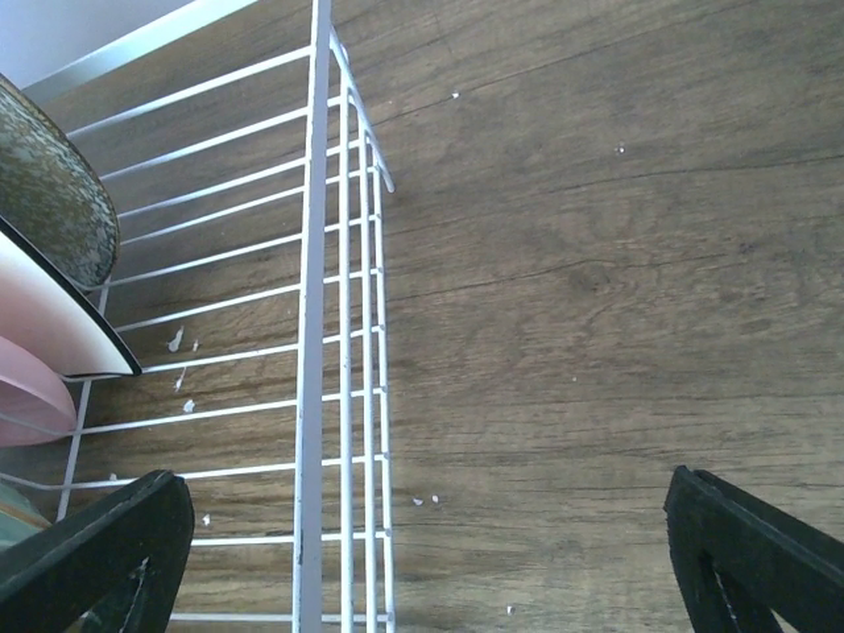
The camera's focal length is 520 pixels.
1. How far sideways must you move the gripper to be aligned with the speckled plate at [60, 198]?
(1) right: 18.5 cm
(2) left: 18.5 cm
2
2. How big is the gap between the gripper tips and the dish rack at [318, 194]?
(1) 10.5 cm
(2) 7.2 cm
1
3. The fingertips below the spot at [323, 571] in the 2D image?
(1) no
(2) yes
1
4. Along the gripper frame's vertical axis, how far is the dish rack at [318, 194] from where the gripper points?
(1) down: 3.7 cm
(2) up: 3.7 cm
2
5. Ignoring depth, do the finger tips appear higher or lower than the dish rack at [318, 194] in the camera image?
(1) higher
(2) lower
2
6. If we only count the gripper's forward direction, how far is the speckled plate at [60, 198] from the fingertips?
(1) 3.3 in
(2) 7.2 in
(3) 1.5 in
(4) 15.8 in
2
